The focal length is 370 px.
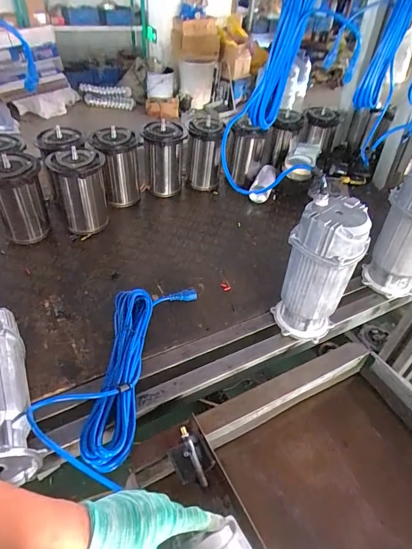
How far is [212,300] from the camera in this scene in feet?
2.981

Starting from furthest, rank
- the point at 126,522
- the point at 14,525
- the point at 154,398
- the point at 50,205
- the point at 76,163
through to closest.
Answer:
1. the point at 50,205
2. the point at 76,163
3. the point at 154,398
4. the point at 126,522
5. the point at 14,525

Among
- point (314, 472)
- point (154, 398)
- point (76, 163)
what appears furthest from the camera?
point (76, 163)

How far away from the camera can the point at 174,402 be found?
2.382 ft

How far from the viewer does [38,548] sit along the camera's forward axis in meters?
0.363

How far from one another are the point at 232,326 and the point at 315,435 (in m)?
0.298

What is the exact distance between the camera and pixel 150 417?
0.715m

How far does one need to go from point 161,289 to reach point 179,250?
145 mm

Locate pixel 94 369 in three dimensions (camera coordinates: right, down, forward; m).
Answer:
(-0.219, 0.186, 0.733)

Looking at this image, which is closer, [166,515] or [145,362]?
[166,515]

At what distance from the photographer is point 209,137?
1.181 meters

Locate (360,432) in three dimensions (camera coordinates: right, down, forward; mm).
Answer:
(352, 358, 849)

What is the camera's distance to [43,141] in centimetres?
104.4

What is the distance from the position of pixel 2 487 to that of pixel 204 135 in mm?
1048

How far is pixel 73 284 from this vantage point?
36.14 inches

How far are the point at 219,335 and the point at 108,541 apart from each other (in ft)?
1.582

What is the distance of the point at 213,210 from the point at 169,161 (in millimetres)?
211

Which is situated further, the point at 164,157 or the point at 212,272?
the point at 164,157

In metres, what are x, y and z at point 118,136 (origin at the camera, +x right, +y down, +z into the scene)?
(-0.246, -0.392, 1.057)

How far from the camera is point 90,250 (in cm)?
99.6

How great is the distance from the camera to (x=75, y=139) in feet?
3.542

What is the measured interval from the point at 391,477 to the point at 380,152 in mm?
1021
